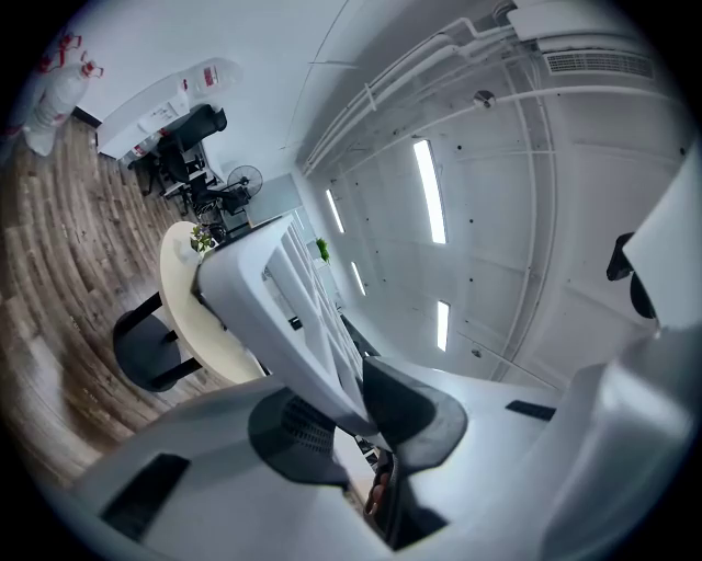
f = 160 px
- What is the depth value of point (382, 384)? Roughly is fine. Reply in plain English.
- The photo places point (382, 384) at a depth of 3 in.
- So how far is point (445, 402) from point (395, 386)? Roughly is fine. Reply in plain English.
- Point (395, 386) lies at a distance from point (445, 402) of about 1 in.
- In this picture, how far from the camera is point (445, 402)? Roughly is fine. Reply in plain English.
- Judging by eye, point (445, 402) is 2 in from the camera.
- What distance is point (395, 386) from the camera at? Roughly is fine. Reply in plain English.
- Point (395, 386) is at a depth of 3 in.
